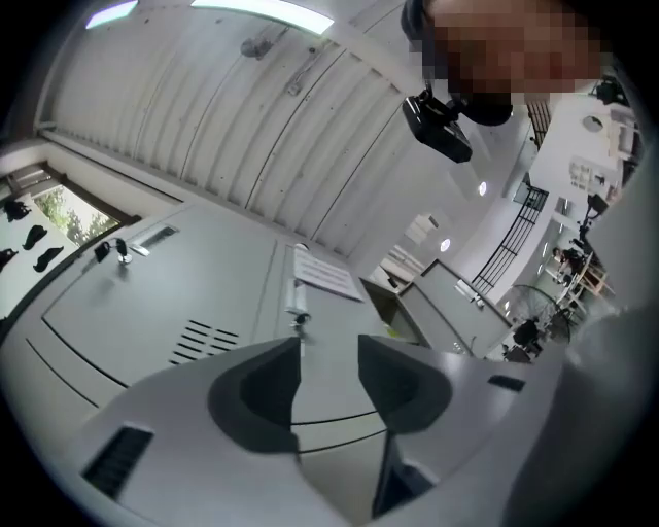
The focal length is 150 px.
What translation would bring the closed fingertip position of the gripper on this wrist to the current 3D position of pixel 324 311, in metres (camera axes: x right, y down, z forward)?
(-0.020, 0.051, 0.209)

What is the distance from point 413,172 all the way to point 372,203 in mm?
582

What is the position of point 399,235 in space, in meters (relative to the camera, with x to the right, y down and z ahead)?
(0.707, -0.281, 1.526)

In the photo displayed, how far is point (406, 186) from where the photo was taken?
1472 millimetres

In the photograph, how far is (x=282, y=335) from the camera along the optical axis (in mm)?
217

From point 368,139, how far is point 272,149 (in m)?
0.866

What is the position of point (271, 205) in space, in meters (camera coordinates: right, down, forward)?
(-0.564, -0.541, 1.375)

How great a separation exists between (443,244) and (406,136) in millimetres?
5572

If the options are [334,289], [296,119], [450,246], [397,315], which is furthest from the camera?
[450,246]

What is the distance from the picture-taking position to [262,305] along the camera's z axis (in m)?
0.239

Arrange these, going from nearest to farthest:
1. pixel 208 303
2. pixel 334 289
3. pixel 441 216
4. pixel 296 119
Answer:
pixel 208 303 < pixel 334 289 < pixel 296 119 < pixel 441 216

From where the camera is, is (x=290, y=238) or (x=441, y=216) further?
(x=441, y=216)

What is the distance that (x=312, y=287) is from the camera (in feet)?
1.193

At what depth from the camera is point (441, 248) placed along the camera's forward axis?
5.442 meters

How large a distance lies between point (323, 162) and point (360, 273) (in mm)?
1187

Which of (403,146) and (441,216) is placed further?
(441,216)

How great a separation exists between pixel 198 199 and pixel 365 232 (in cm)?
166.2

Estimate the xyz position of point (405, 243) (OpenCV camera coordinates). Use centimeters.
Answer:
(259.2, -65.6, 510.3)

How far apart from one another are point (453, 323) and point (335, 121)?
1611 millimetres

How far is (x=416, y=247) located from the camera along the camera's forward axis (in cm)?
524.7

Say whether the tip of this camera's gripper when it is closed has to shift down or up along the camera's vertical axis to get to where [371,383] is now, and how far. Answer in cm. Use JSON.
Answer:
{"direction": "down", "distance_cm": 1.9}

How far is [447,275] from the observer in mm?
544

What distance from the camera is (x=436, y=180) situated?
1.304 m

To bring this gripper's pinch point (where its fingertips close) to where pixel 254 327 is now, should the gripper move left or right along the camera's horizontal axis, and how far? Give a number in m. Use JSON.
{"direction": "left", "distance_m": 0.116}

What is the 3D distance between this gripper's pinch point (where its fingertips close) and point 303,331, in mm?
157

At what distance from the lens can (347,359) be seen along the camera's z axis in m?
0.243

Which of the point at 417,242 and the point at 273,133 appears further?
the point at 417,242
